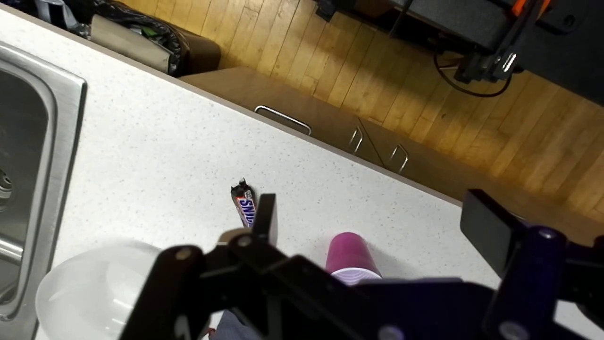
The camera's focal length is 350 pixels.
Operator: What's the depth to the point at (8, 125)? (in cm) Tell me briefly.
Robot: Close to 48.7 cm.
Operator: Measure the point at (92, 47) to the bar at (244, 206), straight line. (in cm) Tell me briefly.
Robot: 28.6 cm
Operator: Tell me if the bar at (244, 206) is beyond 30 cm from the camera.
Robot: Yes
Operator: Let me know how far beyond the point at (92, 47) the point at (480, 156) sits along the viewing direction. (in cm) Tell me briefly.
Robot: 97.0 cm more distance.
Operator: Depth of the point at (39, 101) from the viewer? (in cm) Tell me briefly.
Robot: Roughly 46.8 cm.
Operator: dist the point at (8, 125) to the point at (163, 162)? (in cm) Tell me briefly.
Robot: roughly 21.9 cm
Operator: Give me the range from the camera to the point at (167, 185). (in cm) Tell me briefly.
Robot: That's 51.0 cm.
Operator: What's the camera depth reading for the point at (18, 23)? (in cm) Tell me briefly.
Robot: It's about 43.5 cm away.
